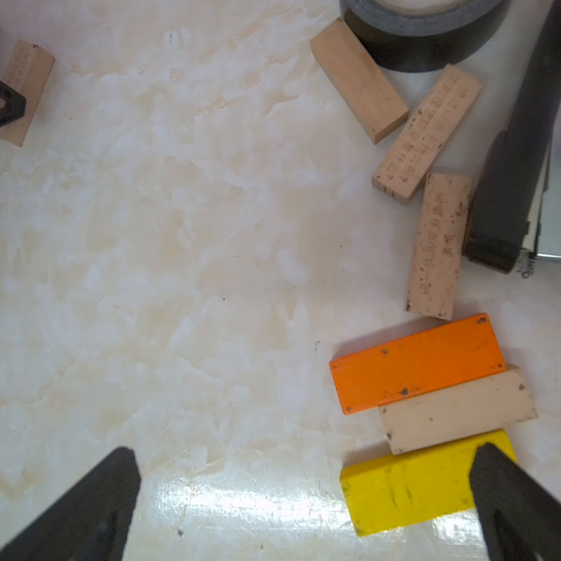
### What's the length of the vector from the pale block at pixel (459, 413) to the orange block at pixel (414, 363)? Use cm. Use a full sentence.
The actual distance between the pale block at pixel (459, 413) and the orange block at pixel (414, 363) is close to 3.2cm.

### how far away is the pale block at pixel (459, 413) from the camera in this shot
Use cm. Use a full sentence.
The depth at the pale block at pixel (459, 413) is 18.2cm.

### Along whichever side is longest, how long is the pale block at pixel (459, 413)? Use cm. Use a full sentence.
Physically, the pale block at pixel (459, 413) is about 7.5cm in length.

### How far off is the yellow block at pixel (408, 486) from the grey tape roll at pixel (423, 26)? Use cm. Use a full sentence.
In the real scene, the grey tape roll and the yellow block at pixel (408, 486) are separated by 23.2cm, point to point.

